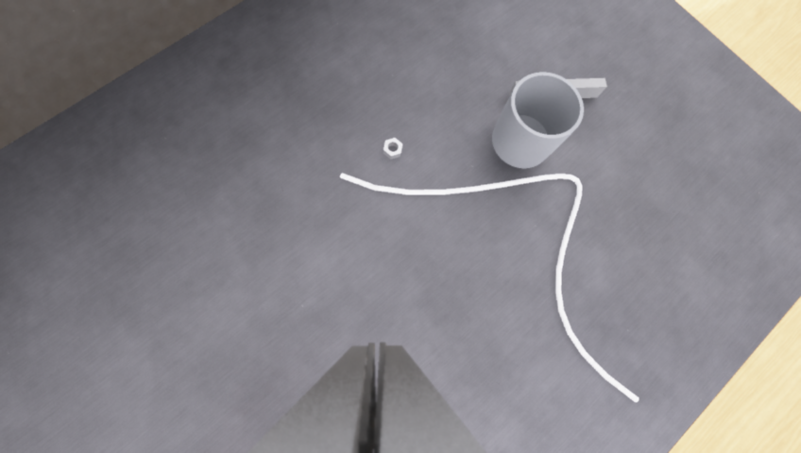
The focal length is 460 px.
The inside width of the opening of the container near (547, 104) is 5.6 cm.
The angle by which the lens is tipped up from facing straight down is 16 deg.
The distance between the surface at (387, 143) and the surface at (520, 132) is 12.0 cm.
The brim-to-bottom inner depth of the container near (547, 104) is 6.4 cm.
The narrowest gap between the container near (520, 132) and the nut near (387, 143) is 8.7 cm.
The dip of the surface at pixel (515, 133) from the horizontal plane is 89 deg.
